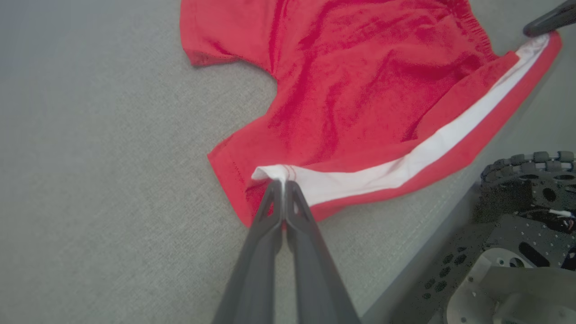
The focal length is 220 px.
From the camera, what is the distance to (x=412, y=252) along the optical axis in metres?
0.167

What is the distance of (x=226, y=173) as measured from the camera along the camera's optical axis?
0.575ft

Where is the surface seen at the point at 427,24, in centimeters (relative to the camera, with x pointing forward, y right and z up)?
(21.4, 14.0, 15.0)

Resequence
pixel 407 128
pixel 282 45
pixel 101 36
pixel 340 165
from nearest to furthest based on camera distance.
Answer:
pixel 340 165
pixel 407 128
pixel 282 45
pixel 101 36

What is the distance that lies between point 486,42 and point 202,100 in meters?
0.294

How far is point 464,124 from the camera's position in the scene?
172 millimetres

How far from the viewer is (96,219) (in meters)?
0.171

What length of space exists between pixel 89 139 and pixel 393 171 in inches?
10.44

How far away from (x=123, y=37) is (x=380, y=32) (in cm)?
28.3

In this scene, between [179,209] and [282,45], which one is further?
[282,45]

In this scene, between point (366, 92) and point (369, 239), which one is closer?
point (369, 239)

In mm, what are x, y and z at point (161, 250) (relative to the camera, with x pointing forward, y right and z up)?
(164, -96, -59)

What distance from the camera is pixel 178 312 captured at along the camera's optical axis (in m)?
0.152

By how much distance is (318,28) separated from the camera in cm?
21.5

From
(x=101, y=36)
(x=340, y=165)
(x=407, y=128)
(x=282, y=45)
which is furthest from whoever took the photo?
(x=101, y=36)

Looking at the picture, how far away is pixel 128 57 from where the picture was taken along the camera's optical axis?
230 millimetres

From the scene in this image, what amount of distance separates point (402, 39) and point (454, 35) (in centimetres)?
5.4

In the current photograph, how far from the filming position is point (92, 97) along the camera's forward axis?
213 millimetres

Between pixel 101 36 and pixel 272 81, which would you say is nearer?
pixel 272 81

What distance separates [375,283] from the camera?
16.0 cm

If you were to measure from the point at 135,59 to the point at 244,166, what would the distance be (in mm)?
180

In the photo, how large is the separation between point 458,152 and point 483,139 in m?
0.027

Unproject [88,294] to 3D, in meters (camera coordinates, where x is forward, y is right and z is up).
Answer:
(0.155, -0.148, -0.090)
